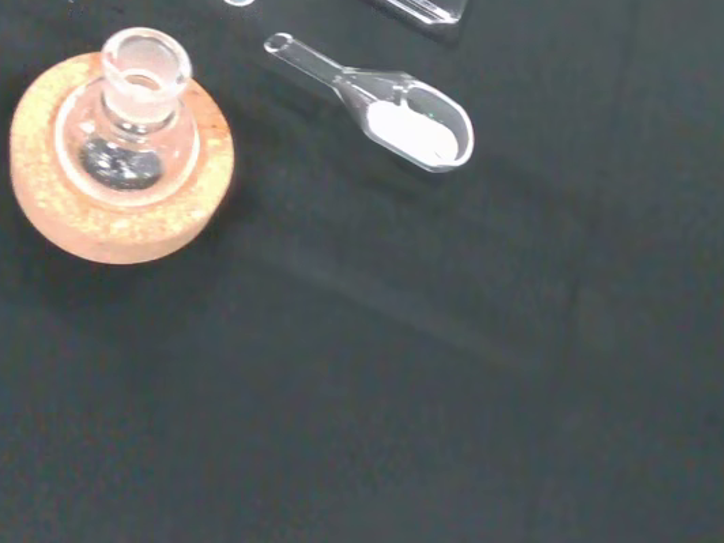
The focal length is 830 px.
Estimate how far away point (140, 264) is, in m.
0.332
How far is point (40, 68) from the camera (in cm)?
34.1
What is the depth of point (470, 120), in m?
0.427
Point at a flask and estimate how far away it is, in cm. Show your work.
Position in the image: (125, 159)
Edge pixels: (56, 117), (193, 117)
Span in the image = 193 − 56 = 137 px
Physical span ≈ 4.8 cm
Distance from the camera = focal length × physical span ÷ span in the image = 830 × 4.8 ÷ 137 = 29.1 cm
